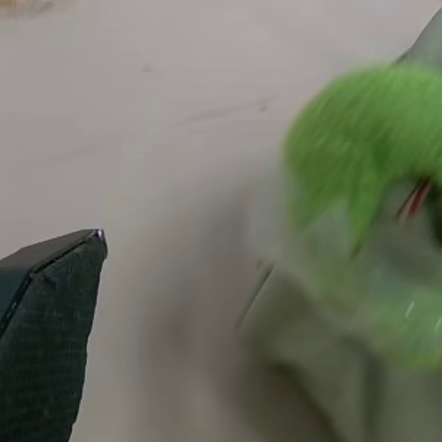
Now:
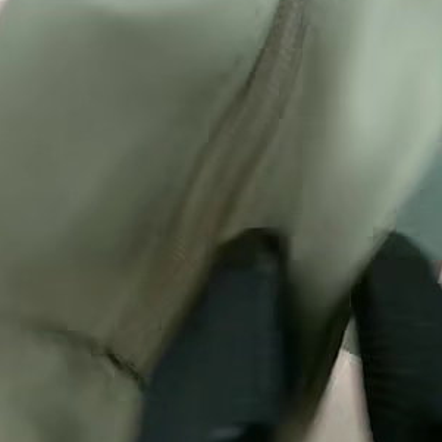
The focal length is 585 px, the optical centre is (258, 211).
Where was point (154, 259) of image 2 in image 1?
out of view
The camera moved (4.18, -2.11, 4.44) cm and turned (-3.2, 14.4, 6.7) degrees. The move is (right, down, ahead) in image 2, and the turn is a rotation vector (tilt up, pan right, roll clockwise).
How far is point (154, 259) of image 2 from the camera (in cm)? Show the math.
Match in image 1: out of view, so can't triangulate
Depth by eye ~ 10.8 cm
